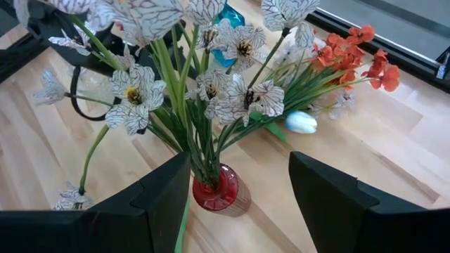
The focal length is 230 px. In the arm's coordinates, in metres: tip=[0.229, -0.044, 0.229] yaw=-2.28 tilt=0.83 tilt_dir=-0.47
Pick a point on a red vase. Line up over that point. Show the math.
Red vase: at (219, 191)
Going straight down, the gripper lands at: (274, 208)
Error right in the image ≈ -0.048 m
Error up in the image ≈ 0.008 m
Image right, in the arm's axes = (cos(yaw), sin(yaw)) = (cos(-2.28), sin(-2.28)) = (-0.651, -0.759)
Image up, in the arm's axes = (-sin(yaw), cos(yaw)) = (0.759, -0.651)
Move = error right × image right + error up × image up = -0.048 × (-0.651, -0.759) + 0.008 × (0.759, -0.651) = (0.037, 0.031) m
Target = tip + move = (0.229, -0.044) + (0.037, 0.031) = (0.266, -0.013) m
Length of the move = √(0.037² + 0.031²) = 0.048 m
Lined up to begin with (within 0.02 m)? 0.048 ≥ 0.02, so no
